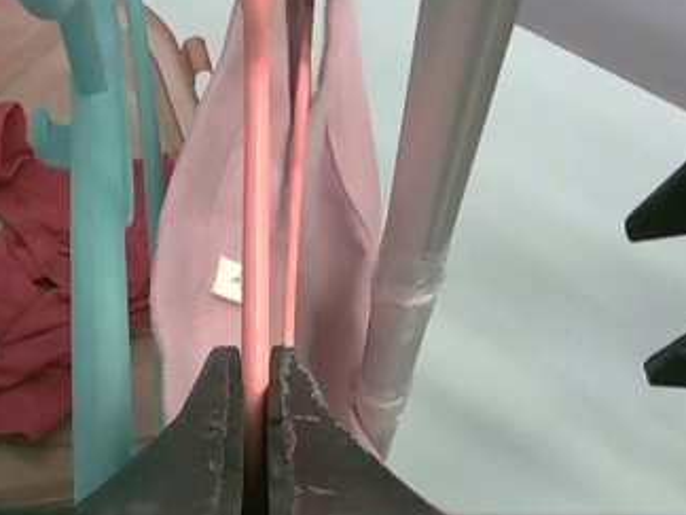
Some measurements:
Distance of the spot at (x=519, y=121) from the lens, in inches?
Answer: Looks like 30.5 inches.
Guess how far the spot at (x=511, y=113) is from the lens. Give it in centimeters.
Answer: I'd say 77.9 centimeters.
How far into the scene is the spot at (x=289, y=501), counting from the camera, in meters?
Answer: It's 0.080 meters away.
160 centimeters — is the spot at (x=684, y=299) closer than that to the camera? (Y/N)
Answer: Y.
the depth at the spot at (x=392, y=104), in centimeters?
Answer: Looks like 77.6 centimeters.
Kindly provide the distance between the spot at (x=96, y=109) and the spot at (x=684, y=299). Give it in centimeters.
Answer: They're about 63.2 centimeters apart.
